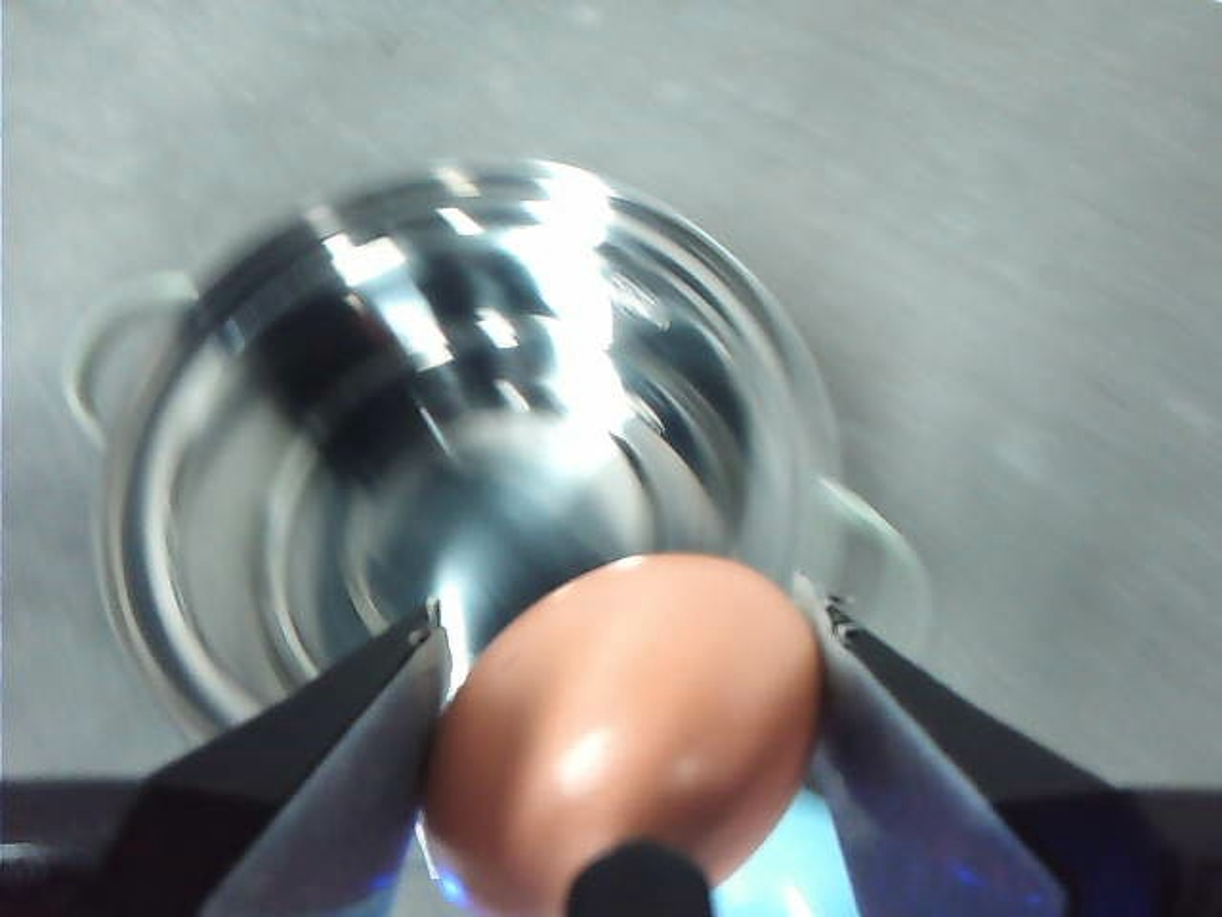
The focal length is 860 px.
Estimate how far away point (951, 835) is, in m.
0.084
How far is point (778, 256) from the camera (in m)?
0.456
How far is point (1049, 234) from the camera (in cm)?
45.7
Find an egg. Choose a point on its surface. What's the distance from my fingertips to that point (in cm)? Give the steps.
Where the fingertips would meet: pixel (625, 622), depth ≈ 13.4 cm
Egg: pixel (642, 707), depth ≈ 9.7 cm
Forward = object depth − fingertip depth = 9.7 − 13.4 = -3.7 cm
Right of the fingertips ≈ 0.2 cm
Down from the fingertips ≈ 0.2 cm
Total distance = √(forward² + right² + down²) = √((-3.7)² + 0.2² + 0.2²) = 3.7 cm
